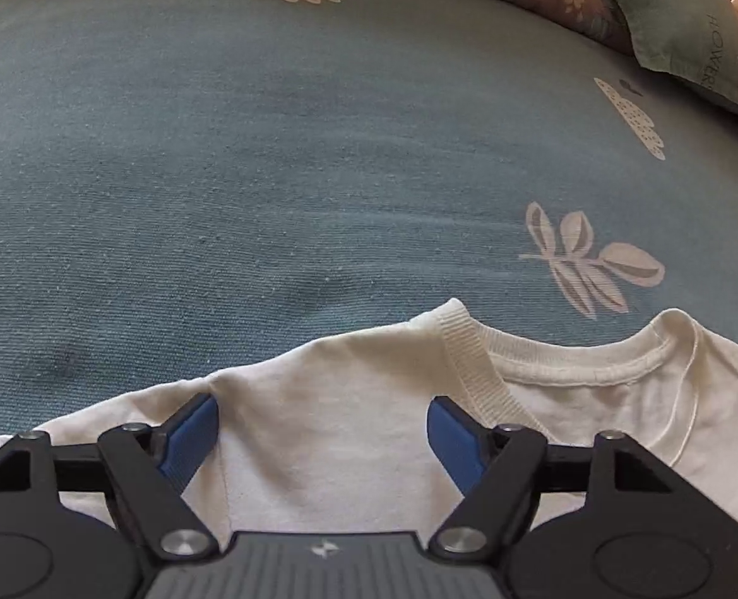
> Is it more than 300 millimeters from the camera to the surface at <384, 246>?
nope
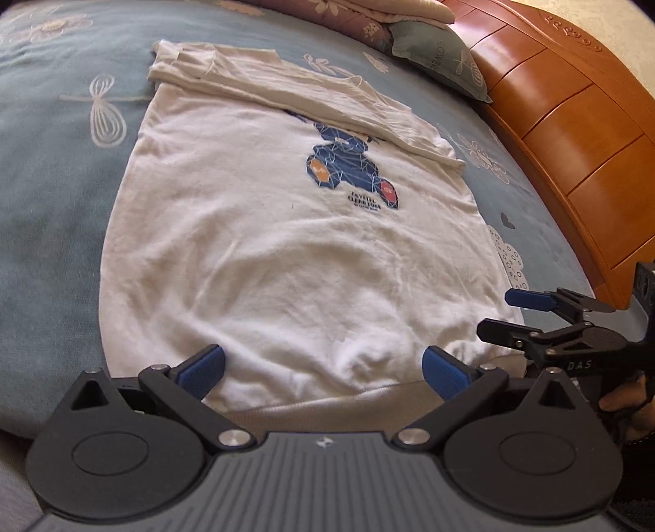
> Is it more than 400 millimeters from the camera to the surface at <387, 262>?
nope
